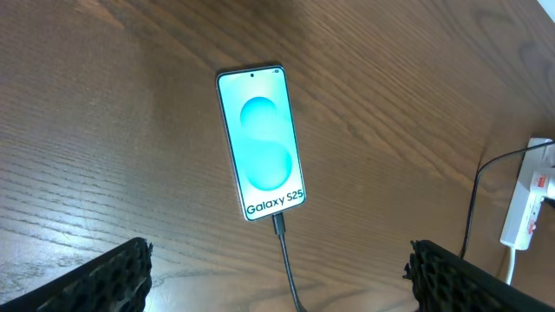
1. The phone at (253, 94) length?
0.144 m
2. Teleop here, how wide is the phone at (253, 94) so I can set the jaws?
0.069 m
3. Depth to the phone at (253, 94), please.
0.268 m
